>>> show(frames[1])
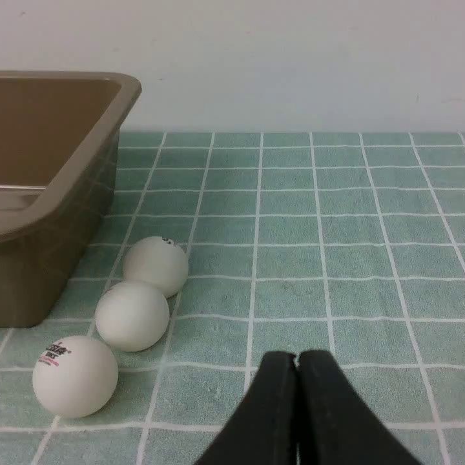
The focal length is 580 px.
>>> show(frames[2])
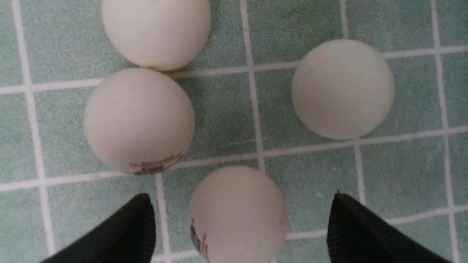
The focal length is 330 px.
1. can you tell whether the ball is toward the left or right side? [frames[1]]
left
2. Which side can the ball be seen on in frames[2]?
right
